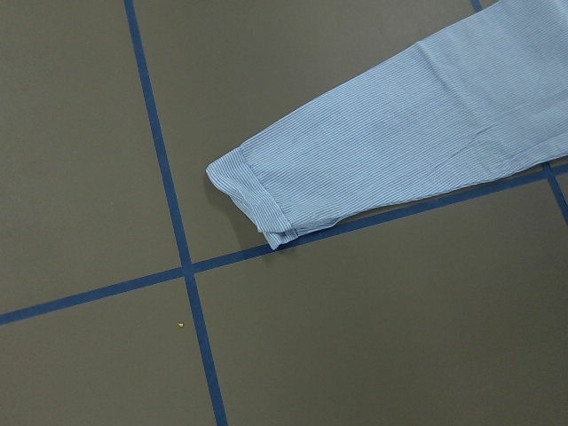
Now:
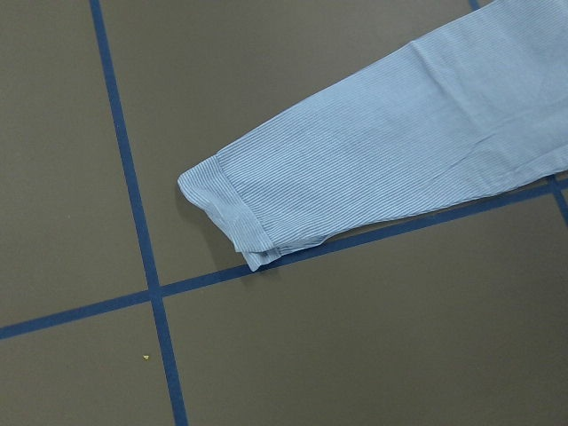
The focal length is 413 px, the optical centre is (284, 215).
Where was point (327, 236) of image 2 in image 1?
[338, 218]
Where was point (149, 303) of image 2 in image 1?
[183, 278]
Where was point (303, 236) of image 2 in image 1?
[318, 218]
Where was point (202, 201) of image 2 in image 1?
[228, 188]
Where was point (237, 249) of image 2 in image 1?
[259, 230]
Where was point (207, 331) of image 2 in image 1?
[233, 302]
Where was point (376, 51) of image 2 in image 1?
[384, 51]
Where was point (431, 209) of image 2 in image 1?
[434, 193]
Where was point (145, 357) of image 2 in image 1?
[180, 324]
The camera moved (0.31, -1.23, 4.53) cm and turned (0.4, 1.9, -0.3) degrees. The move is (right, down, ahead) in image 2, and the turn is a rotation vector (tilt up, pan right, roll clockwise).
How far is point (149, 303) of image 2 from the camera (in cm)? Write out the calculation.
In image 1: (183, 278)
Lens distortion: small
Without the rotation = (183, 278) rotated by (-0.4, -1.9, 0.3) degrees = (168, 281)
Parallax in y = 281 − 303 = -22 px
Pixels from centre = 281 − 215 = 66 px
Depth = (focal length × move down − pixels from centre × move ahead) / parallax = (413 × (-1.23) − 66 × 4.53) / (-22) = (-507.99 − 298.98) / (-22) = -806.97 / (-22) = 36.7 cm
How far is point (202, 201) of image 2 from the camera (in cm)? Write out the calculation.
In image 1: (228, 188)
Lens distortion: small
Without the rotation = (228, 188) rotated by (-0.4, -1.9, 0.3) degrees = (214, 190)
Parallax in x = 214 − 202 = 12 px
Pixels from centre = 214 − 284 = -70 px
Depth = (focal length × move right − pixels from centre × move ahead) / parallax = (413 × 0.31 − (-70) × 4.53) / 12 = (128.03 − (-317.1)) / 12 = 445.13 / 12 = 37.1 cm
